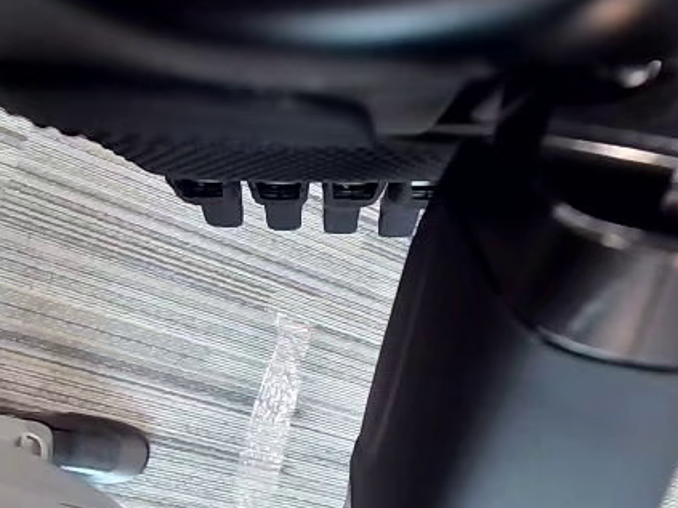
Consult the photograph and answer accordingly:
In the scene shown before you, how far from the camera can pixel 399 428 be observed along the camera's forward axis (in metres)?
0.059

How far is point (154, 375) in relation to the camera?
0.528 m

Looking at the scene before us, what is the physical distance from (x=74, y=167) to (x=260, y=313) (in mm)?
273

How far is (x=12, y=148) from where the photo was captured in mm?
534

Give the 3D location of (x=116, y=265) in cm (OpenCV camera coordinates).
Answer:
(-25.7, 1.3, 54.1)

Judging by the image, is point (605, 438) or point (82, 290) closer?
point (605, 438)

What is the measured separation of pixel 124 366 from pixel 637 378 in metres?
0.557

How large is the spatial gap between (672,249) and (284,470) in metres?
0.584

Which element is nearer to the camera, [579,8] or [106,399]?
[579,8]

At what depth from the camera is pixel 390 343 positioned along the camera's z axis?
0.228 ft

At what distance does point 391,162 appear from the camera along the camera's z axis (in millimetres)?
66

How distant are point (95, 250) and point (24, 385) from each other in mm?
162

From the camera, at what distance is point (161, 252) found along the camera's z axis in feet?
1.843

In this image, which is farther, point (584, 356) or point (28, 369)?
point (28, 369)

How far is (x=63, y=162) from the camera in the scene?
0.548m

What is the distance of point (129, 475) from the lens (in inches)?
19.39

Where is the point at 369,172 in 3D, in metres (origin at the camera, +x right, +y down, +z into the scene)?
(0.004, -0.012, 0.071)

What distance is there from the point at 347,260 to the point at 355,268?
15mm

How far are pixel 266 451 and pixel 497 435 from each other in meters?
0.561

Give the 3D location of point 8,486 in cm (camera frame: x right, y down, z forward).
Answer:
(-12.4, 8.7, 16.7)

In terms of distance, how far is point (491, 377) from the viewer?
0.157 feet
